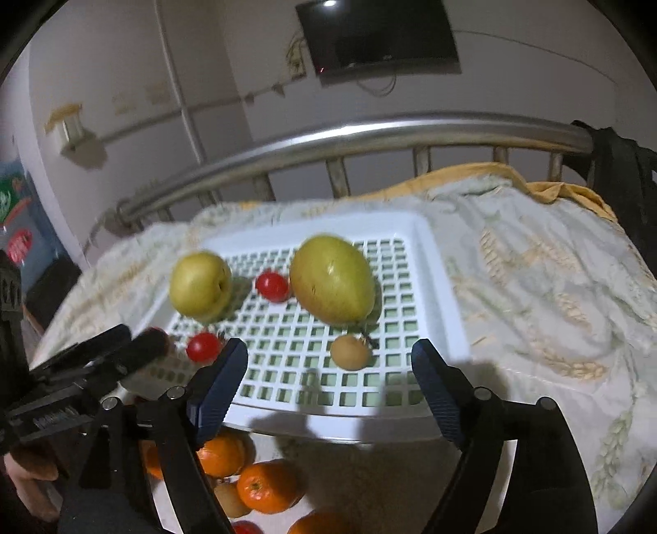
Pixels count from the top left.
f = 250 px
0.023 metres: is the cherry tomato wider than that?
yes
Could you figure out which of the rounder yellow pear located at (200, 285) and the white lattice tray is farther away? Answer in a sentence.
The rounder yellow pear is farther.
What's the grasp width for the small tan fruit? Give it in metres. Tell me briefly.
0.030 metres wide.
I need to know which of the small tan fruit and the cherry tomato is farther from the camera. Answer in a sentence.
The cherry tomato, it's more distant.
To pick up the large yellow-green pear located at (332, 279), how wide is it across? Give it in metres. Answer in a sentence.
I'd put it at 0.074 metres.
